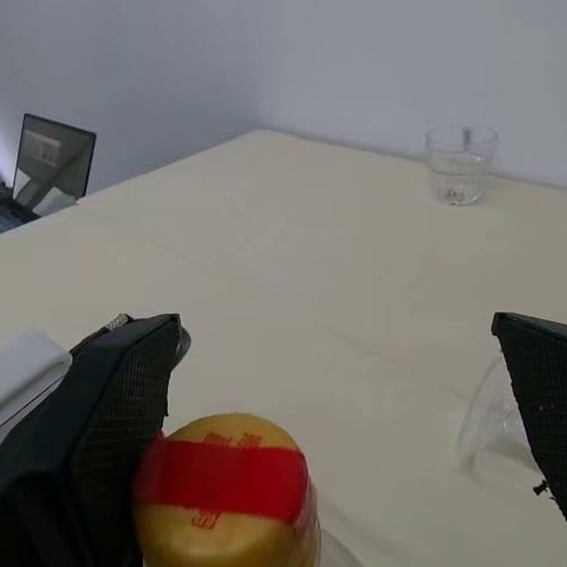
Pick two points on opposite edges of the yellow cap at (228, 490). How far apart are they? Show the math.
Real size ~ 3.1 cm
Edge pixels: (134, 490), (313, 490)
Apparent size = 313 - 134 = 179 px
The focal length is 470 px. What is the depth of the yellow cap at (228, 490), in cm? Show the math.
Depth = focal length * real size / apparent size = 470 * 3.1 / 179 = 8.1 cm
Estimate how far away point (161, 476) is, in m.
0.072
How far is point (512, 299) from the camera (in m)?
0.418
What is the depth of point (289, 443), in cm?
8.5
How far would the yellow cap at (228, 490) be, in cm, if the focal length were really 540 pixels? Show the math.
Depth = focal length * real size / apparent size = 540 * 3.1 / 179 = 9.4 cm
